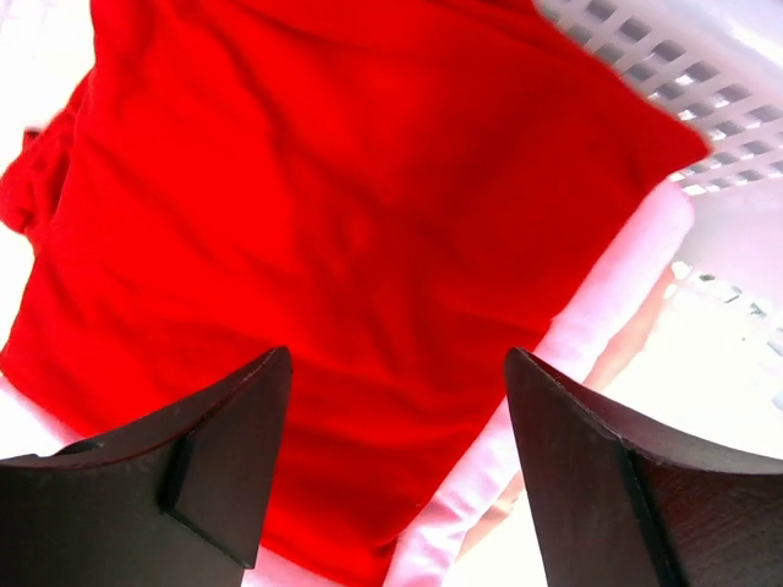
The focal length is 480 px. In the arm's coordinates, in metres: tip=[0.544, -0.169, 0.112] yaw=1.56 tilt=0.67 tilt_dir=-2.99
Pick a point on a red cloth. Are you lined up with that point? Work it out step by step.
Red cloth: pixel (379, 186)
Spot straight below the gripper: (410, 324)
Gap right in the picture: about -0.013 m
Gap up in the picture: about 0.053 m
Picture right, in the arm's axes = (cos(yaw), sin(yaw)) = (cos(1.56), sin(1.56)) = (0.011, 1.000)
Picture up, in the arm's axes = (-sin(yaw), cos(yaw)) = (-1.000, 0.011)
Move = gap right * picture right + gap up * picture up = -0.013 * (0.011, 1.000) + 0.053 * (-1.000, 0.011) = (-0.053, -0.012) m
Target = tip + move = (0.544, -0.169) + (-0.053, -0.012) = (0.491, -0.181) m
Length of the move = sqrt((-0.053)^2 + (-0.012)^2) = 0.054 m
Lined up (within 0.02 m)? 0.054 >= 0.02, so no
